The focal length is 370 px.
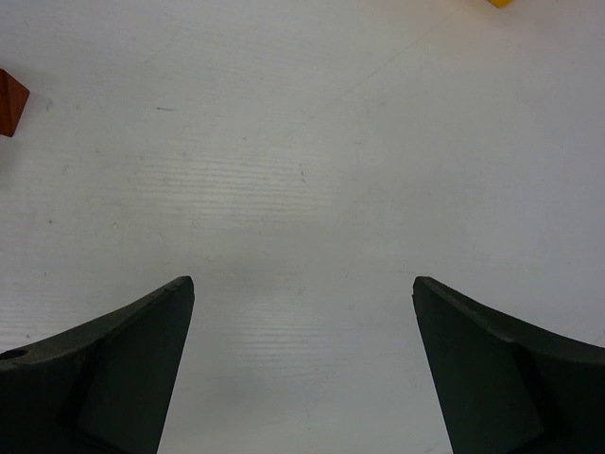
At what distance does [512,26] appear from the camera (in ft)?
0.981

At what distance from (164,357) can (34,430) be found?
2.15 inches

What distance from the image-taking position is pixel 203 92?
0.230 metres

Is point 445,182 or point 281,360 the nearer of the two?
point 281,360

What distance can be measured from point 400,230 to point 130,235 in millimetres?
179

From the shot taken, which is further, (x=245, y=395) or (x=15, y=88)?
(x=245, y=395)

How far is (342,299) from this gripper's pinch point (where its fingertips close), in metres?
0.114

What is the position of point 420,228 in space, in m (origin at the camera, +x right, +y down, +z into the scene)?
(0.081, -0.003, 0.274)

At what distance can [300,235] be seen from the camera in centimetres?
24.8

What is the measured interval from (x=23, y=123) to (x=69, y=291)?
9.7 centimetres

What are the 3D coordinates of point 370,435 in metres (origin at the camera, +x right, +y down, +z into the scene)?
(0.043, 0.145, 0.264)

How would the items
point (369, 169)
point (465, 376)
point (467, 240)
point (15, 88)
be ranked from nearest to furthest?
point (465, 376) → point (15, 88) → point (369, 169) → point (467, 240)

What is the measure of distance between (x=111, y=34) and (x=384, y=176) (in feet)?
0.631

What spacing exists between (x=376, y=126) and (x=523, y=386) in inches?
8.54

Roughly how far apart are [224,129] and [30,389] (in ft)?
0.642

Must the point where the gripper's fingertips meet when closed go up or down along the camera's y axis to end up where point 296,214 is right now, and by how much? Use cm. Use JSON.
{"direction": "up", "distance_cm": 3.0}

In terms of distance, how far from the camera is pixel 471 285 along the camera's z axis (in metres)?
0.287

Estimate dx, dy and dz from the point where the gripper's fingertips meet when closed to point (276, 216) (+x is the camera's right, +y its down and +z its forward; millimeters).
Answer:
(-21, -29, 94)

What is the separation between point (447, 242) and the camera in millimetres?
281

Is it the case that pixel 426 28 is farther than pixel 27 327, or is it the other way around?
pixel 426 28

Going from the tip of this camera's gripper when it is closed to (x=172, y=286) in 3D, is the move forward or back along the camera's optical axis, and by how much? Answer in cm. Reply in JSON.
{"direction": "back", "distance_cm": 1.8}

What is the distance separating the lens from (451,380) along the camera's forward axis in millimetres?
112

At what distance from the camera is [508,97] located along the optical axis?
29.7cm

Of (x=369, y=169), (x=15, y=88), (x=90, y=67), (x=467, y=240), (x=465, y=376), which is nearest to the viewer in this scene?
(x=465, y=376)

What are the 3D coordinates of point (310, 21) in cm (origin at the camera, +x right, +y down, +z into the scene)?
(0.0, -14.3, 24.9)

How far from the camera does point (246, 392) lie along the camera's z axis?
0.783 feet

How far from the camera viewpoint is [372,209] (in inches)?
10.36
